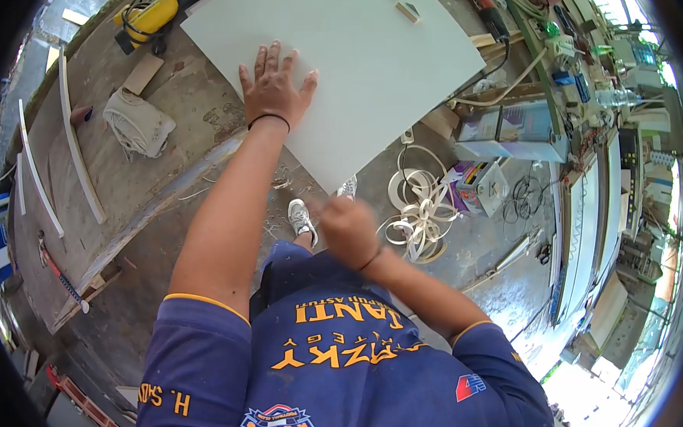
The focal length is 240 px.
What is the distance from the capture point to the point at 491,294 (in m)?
1.779

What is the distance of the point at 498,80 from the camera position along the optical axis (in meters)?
1.266

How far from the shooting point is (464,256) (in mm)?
1584

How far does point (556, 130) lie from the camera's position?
1.735 ft

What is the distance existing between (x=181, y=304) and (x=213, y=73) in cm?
42.1

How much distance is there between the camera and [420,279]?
34.0cm

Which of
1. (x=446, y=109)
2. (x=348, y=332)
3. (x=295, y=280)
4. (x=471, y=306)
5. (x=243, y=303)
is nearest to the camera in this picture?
(x=243, y=303)

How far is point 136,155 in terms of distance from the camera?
1.132 feet

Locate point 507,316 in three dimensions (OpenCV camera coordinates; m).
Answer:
(1.828, 1.144, 1.965)

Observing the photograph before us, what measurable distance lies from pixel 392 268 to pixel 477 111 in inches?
55.76

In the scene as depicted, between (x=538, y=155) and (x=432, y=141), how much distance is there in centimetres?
68.2

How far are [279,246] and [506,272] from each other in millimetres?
2016

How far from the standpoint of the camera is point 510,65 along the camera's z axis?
1334 millimetres

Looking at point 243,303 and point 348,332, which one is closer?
point 243,303

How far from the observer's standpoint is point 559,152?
2.364 feet

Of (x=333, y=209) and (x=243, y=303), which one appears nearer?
(x=243, y=303)

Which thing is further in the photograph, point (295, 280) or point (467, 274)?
point (467, 274)

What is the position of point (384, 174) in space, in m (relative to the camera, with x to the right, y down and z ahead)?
(0.244, -0.223, 1.341)

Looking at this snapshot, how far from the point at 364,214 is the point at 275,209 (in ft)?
3.134

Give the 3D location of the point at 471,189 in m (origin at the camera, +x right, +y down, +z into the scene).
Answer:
(0.686, -0.123, 1.122)

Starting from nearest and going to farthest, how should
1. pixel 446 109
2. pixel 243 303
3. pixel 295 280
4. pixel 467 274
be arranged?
pixel 243 303 < pixel 295 280 < pixel 446 109 < pixel 467 274

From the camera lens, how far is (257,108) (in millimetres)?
305

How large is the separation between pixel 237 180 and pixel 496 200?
1316mm
